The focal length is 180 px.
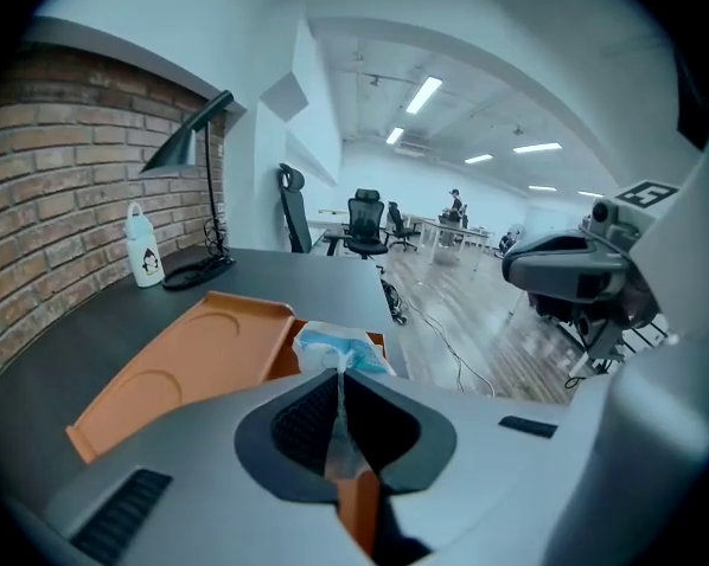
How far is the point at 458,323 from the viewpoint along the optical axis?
5.570 feet

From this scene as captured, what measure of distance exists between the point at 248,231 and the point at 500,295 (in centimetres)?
342.9

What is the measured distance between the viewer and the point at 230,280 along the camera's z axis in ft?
1.370

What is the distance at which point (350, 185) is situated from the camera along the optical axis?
4599mm

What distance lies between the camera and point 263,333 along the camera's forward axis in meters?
0.187

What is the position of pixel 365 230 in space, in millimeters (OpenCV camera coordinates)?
(160, -739, 2440)

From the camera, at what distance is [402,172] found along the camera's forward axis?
4.487m

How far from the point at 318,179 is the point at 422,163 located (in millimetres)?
3306

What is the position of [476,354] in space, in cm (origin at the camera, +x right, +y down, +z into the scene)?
(103.5, 60.7, 131.0)

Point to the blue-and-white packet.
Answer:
(338, 348)

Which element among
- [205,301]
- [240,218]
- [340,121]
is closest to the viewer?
[205,301]

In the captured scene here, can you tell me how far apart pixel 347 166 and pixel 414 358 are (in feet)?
16.466

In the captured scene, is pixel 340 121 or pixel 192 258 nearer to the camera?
pixel 192 258

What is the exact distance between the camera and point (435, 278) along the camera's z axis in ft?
8.924

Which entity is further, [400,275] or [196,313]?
[400,275]

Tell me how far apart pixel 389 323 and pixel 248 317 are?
0.257 metres

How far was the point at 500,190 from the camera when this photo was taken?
444.0cm

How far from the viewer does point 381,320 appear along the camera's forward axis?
0.360m
